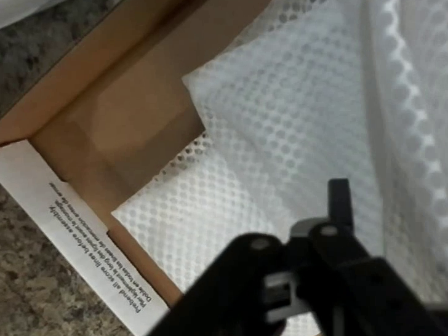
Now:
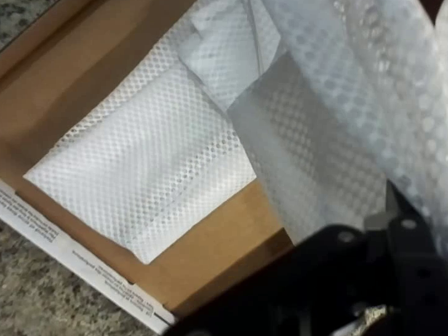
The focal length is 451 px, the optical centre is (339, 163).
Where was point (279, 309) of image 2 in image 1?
on the gripper
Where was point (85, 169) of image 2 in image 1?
[194, 214]
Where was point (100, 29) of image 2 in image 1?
[245, 4]
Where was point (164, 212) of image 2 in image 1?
hidden
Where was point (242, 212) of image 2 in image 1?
hidden
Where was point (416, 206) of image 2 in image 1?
on the gripper
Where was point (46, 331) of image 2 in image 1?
out of view
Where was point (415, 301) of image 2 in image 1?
on the gripper
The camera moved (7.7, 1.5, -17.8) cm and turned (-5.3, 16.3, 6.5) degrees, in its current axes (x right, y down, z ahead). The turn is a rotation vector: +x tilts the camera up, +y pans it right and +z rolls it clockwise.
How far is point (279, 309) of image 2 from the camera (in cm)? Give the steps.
Match in image 1: it moves with the camera, so can't triangulate
Estimated depth ≈ 9.4 cm
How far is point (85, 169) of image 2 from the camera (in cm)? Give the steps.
Match in image 1: (194, 214)
Lens distortion: small
With the camera's turn undone = (194, 214) rotated by (5.3, -16.3, -6.5) degrees = (41, 202)
Parallax in x = 41 - 85 = -44 px
Pixels from centre = 41 - 339 = -298 px
Depth = (focal length * move right - pixels from centre * move ahead) / parallax = (451 * 7.7 - (-298) * (-17.8)) / (-44) = (3472.7 - 5304.4) / (-44) = -1831.7 / (-44) = 41.6 cm
